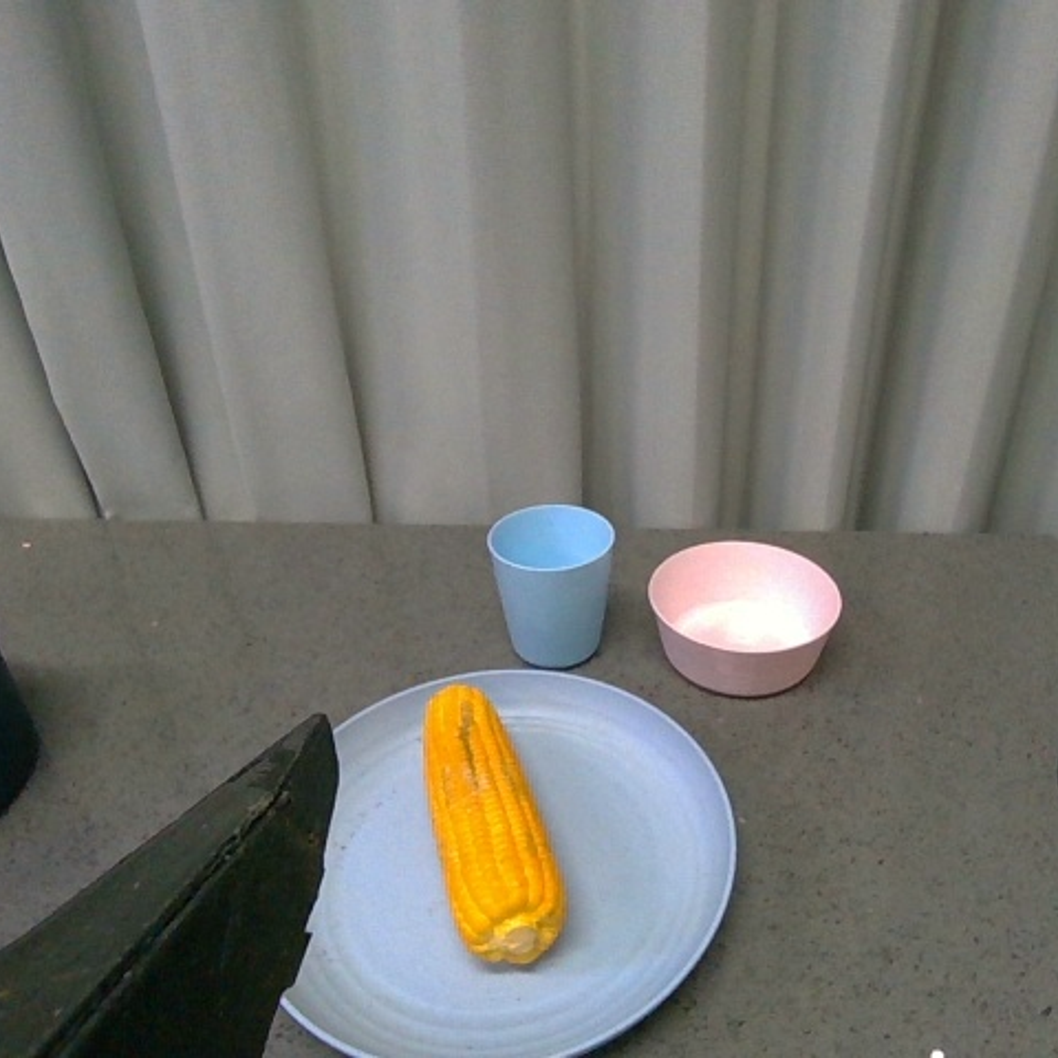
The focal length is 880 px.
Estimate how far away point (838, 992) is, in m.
0.370
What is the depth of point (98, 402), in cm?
65.8
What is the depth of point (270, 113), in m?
0.552
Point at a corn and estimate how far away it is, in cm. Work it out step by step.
Location: (492, 843)
Edge pixels: (437, 837), (538, 812)
Size in pixels = √((538 − 437)² + (837 − 812)²) = 104 px
Actual size ≈ 4.6 cm
Depth = focal length × actual size / size in pixels = 880 × 4.6 / 104 = 38.9 cm
